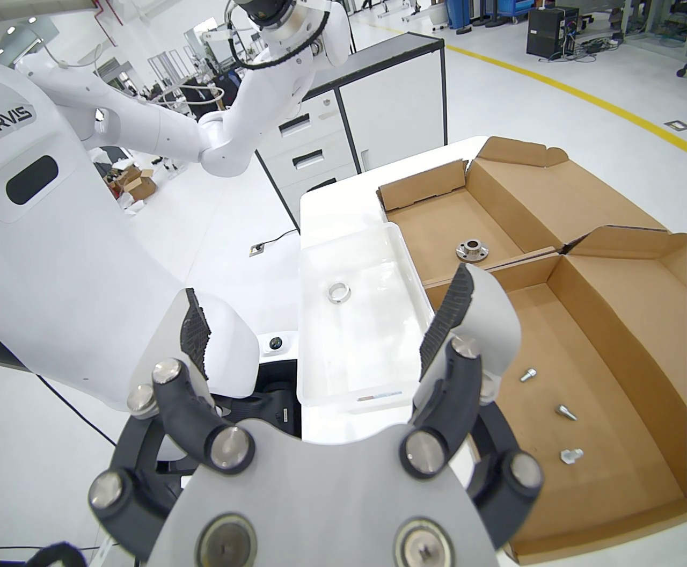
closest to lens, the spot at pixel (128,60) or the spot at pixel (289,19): the spot at pixel (289,19)
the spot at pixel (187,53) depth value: 4.26 m
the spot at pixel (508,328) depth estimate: 0.07 m
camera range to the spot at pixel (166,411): 0.07 m
